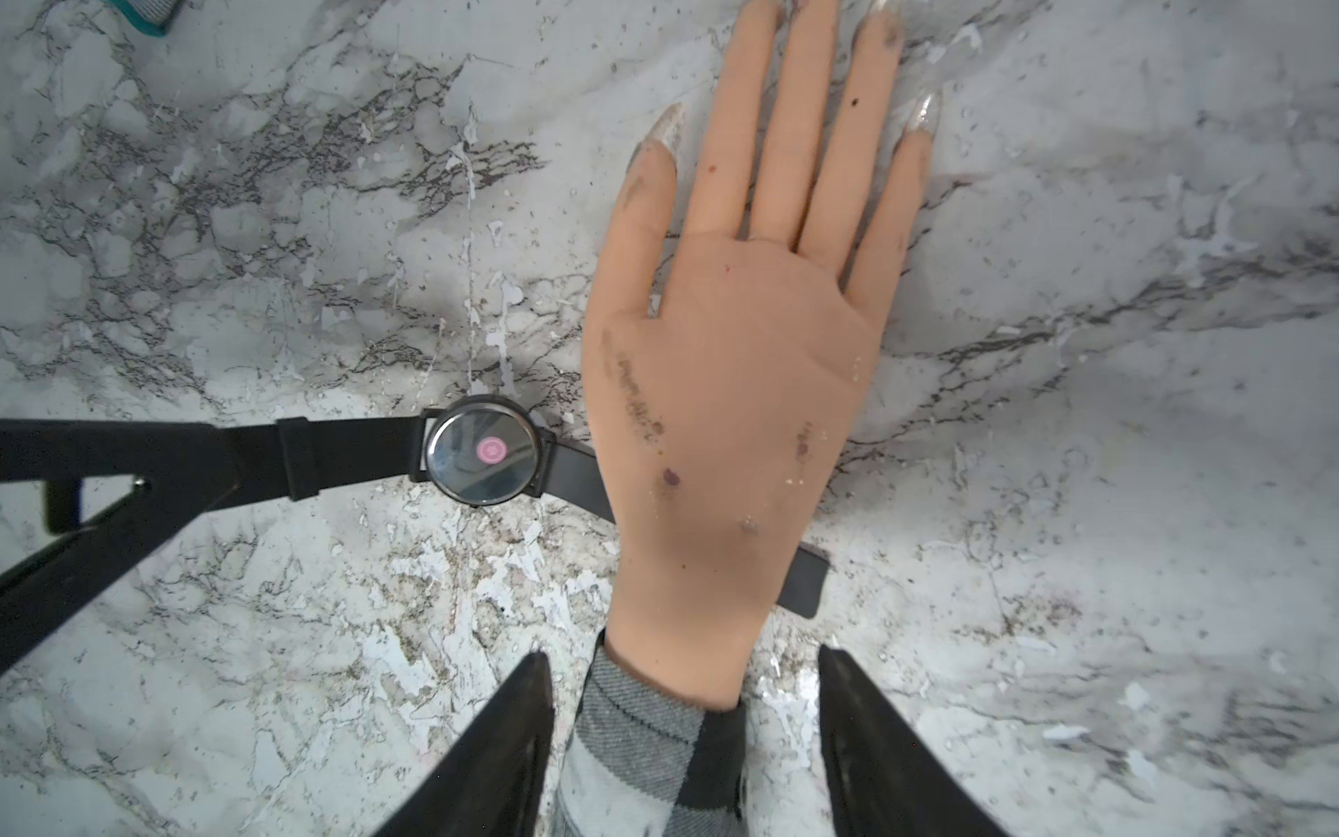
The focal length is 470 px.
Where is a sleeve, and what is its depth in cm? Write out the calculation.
Position in the image: (653, 762)
Edge pixels: (572, 734), (745, 734)
Apparent size = 745 - 572 = 173 px
Physical size: about 4.9 cm
Depth = focal length * physical size / apparent size = 470 * 4.9 / 173 = 13.3 cm
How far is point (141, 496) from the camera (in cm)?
9.5
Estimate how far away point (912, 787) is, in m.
0.063
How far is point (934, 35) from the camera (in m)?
0.151
